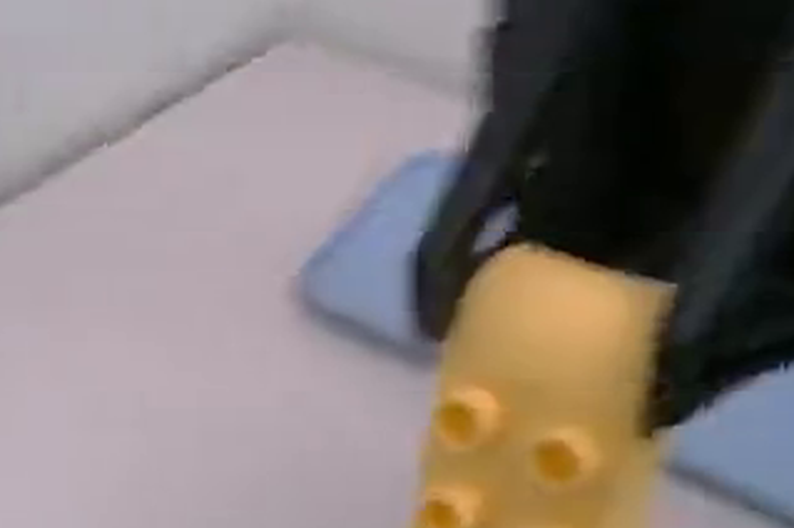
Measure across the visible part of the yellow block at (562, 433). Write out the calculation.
Physical span ≈ 3.1 cm
Endpoints: (435, 411), (658, 450)
Span in pixels = √((658 − 435)² + (450 − 411)²) = 226 px
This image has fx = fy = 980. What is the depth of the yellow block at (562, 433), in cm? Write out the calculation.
Depth = focal length × physical span / span in pixels = 980 × 3.1 / 226 = 13.4 cm
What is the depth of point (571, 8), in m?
0.159
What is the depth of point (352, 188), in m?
0.710
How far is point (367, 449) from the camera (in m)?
0.491
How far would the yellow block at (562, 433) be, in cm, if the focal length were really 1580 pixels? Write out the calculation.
Depth = focal length × physical span / span in pixels = 1580 × 3.1 / 226 = 21.7 cm
